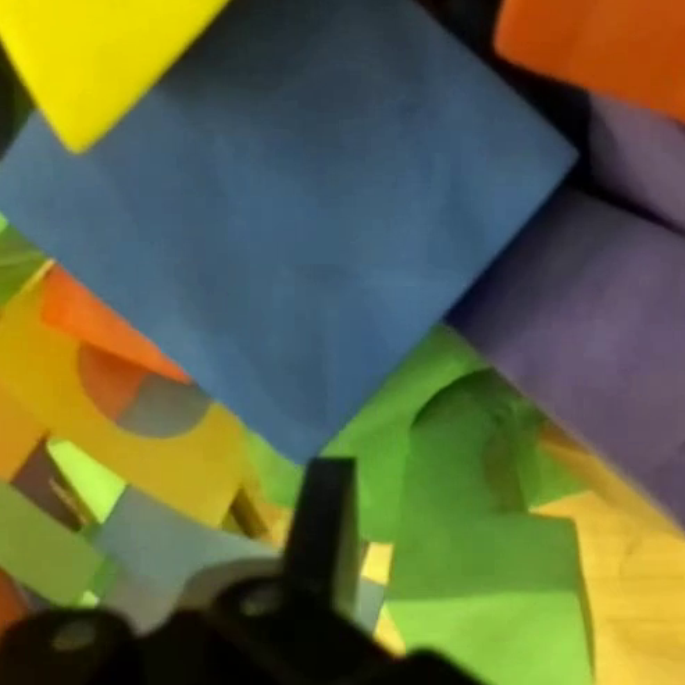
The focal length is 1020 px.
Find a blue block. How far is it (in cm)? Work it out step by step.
Location: (329, 166)
Edges: (139, 328), (422, 9)
Size in the image = √((422 − 139)² + (328 − 9)²) = 426 px
Physical size ≈ 7.1 cm
Depth = focal length × physical size ÷ size in the image = 1020 × 7.1 ÷ 426 = 17.0 cm
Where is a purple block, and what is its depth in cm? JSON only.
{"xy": [681, 360], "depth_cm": 15.6}
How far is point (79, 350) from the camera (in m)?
0.241
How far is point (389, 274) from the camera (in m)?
0.170
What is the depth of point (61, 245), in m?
0.175
